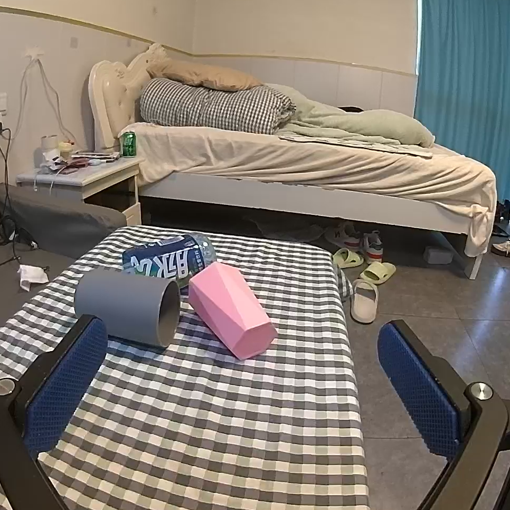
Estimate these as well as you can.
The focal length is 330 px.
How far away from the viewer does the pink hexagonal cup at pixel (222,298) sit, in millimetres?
320 millimetres

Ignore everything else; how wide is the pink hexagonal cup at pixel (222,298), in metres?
0.056 metres

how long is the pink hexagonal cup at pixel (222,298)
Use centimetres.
10.7 centimetres

